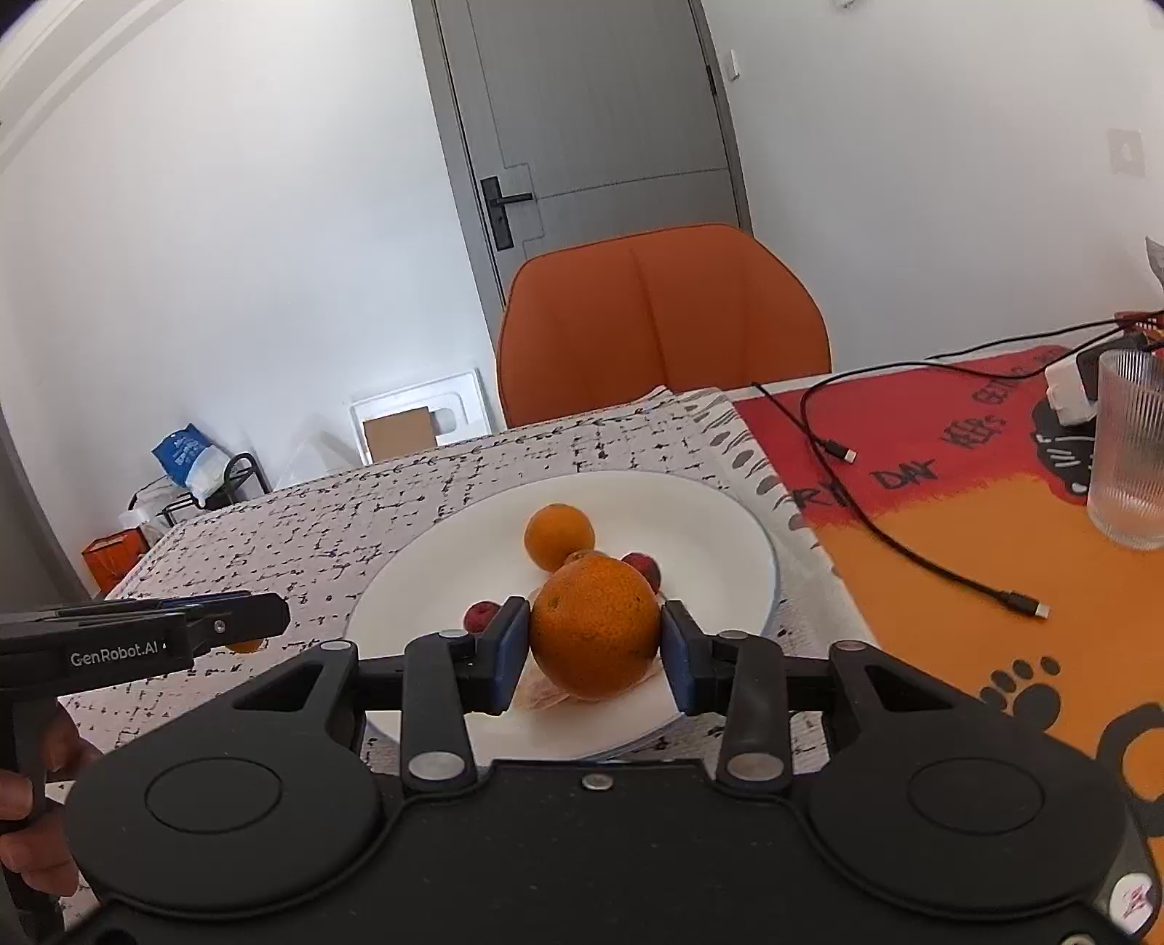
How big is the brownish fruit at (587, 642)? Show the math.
Real span ≈ 3.4 cm
Endpoints: (564, 690), (627, 565)
Span in the image = √((627 − 564)² + (690 − 565)²) = 140 px
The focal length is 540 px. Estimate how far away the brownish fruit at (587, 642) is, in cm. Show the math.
Depth = focal length × real span / span in the image = 540 × 3.4 / 140 = 13.1 cm
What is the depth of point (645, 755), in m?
0.191
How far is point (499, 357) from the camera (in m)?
0.705
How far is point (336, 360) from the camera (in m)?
1.654
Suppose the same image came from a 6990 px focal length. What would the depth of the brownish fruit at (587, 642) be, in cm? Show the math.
Depth = focal length × real span / span in the image = 6990 × 3.4 / 140 = 169.8 cm
